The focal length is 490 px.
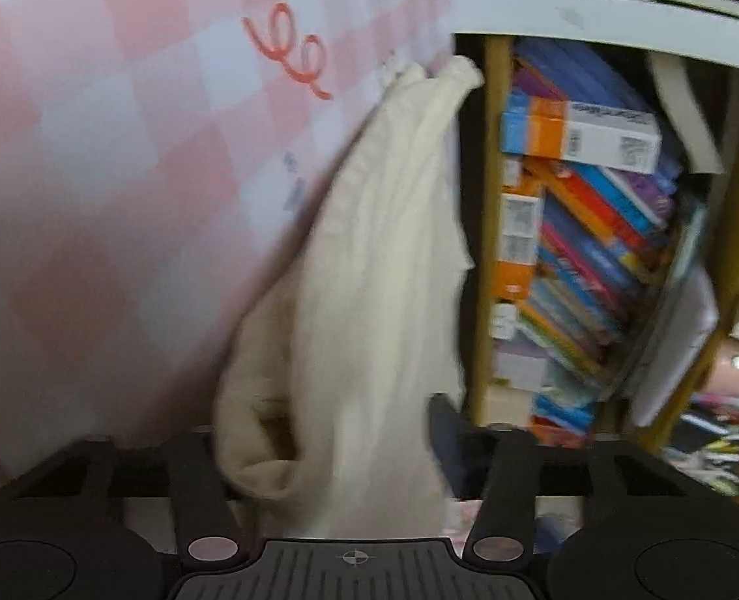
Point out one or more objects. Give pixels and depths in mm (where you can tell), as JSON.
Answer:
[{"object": "pink checked desk", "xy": [30, 101], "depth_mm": 67}, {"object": "bookshelf", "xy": [604, 231], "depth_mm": 506}, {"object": "cream garment", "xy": [376, 296]}]

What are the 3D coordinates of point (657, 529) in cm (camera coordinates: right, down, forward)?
(4.4, 3.5, 5.8)

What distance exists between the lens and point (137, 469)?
0.083 m

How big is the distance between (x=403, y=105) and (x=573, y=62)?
282 millimetres

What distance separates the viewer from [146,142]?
9.8 centimetres

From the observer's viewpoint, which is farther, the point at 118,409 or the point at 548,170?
the point at 548,170

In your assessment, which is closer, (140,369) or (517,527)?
(517,527)

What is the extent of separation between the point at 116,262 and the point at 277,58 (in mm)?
85

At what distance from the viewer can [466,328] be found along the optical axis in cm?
60.3

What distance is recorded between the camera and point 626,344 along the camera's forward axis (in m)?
0.571

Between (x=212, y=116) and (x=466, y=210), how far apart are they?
41.9 centimetres

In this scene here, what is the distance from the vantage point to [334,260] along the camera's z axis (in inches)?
6.33

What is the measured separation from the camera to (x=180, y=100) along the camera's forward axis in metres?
0.105

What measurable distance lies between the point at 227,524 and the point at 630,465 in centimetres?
7.4

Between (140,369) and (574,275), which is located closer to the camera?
(140,369)

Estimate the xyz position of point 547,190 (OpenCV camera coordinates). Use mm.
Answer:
(194, -117, 494)

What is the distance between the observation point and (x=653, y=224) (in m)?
0.476

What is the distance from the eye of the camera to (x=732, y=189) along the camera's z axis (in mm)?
420
